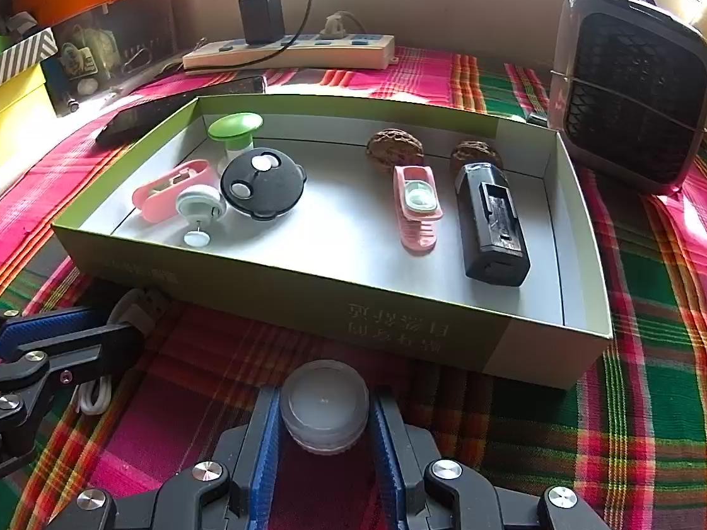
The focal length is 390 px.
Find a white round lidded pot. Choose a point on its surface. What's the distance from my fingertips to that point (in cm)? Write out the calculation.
Where the fingertips would meet: at (324, 406), depth ≈ 12.9 cm
White round lidded pot: at (325, 410), depth ≈ 11.1 cm
Forward = object depth - fingertip depth = 11.1 - 12.9 = -1.8 cm
Right of the fingertips ≈ 0.0 cm
Down from the fingertips ≈ -0.4 cm
Distance = √(forward² + right² + down²) = √((-1.8)² + 0.0² + (-0.4)²) = 1.8 cm
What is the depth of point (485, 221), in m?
0.153
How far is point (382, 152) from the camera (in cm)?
19.4
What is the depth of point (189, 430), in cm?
12.9
